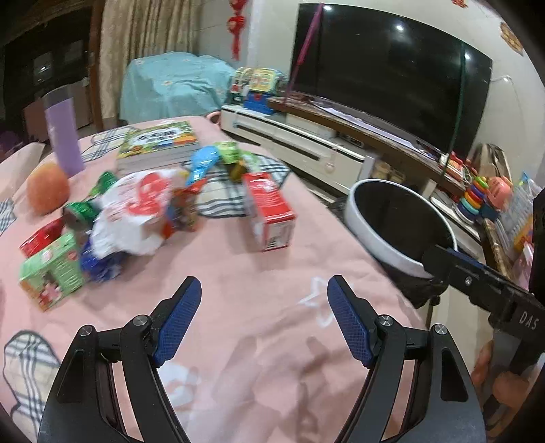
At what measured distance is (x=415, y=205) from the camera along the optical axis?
0.32 metres

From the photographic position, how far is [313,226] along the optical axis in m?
0.26

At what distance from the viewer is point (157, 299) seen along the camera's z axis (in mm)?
167

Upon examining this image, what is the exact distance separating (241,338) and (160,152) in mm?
322

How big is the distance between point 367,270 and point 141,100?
1950 mm

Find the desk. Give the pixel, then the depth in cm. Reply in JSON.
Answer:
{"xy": [273, 341], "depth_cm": 15.2}

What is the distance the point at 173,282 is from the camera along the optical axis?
0.599 feet

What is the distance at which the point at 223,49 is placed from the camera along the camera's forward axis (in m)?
1.50

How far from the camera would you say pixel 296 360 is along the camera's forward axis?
0.14m

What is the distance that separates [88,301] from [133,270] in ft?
0.21

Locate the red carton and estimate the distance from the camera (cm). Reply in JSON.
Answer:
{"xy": [269, 208], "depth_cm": 20.9}

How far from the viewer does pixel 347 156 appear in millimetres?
1012

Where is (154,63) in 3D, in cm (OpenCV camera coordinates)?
(-99.3, -147.8, 132.9)

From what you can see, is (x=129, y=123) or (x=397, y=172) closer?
(x=397, y=172)

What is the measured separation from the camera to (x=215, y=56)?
5.274 feet

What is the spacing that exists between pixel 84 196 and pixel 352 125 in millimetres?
1137

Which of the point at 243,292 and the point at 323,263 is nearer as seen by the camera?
the point at 243,292

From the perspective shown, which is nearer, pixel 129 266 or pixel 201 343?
pixel 201 343

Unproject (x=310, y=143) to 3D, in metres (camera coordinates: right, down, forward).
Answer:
(0.277, -0.459, 1.128)
